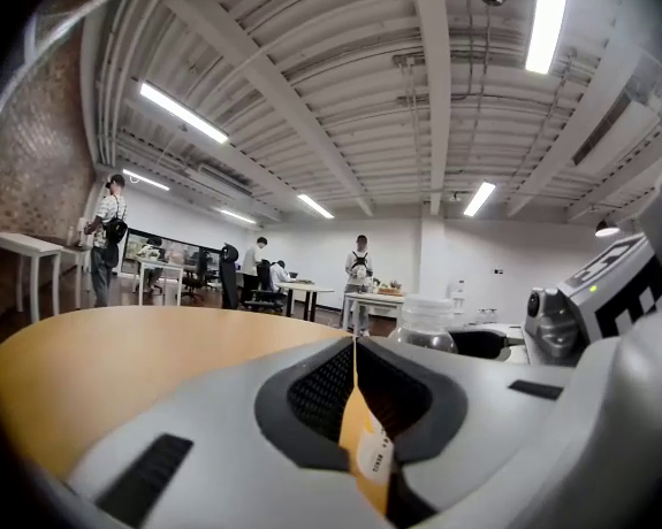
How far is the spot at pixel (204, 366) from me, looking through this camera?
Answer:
0.31 meters
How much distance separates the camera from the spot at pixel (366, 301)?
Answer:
2.22 meters
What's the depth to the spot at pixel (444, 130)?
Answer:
1.35 meters
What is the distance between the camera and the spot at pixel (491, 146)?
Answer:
1.55 meters
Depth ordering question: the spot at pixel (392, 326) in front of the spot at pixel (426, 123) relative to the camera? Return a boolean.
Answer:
false
